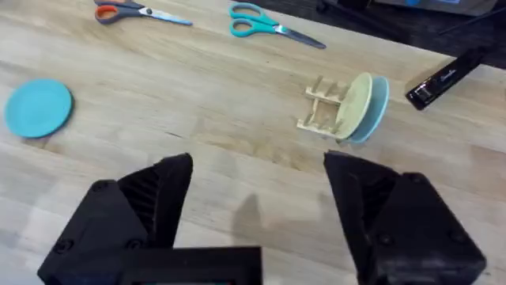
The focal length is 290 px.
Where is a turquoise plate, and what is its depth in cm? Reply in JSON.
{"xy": [37, 107], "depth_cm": 52.4}
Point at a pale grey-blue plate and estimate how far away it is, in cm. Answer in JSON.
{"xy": [379, 107], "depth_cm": 42.7}
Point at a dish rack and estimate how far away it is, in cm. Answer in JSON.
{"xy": [321, 111], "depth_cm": 53.9}
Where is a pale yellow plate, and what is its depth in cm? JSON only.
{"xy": [355, 103], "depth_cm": 46.0}
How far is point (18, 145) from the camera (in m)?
0.506
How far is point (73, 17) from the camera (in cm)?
59.0
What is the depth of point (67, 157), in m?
0.502
